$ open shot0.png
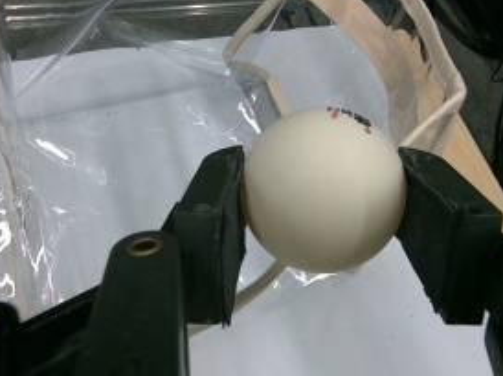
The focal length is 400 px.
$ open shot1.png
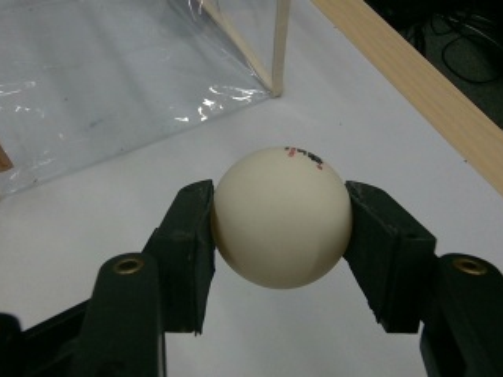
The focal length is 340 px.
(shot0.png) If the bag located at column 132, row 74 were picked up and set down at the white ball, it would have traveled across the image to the right.
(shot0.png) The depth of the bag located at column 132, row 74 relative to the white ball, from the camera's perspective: farther.
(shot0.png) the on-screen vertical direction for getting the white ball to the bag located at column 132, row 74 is up
